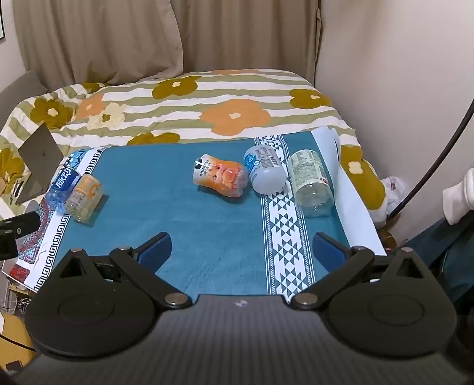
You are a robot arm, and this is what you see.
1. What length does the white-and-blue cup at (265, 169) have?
approx. 9.4 centimeters
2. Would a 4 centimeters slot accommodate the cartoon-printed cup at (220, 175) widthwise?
nope
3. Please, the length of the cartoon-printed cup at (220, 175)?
approx. 9.6 centimeters
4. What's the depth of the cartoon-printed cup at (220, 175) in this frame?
approx. 36.0 centimeters
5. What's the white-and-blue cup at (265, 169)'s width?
approx. 5.8 centimeters
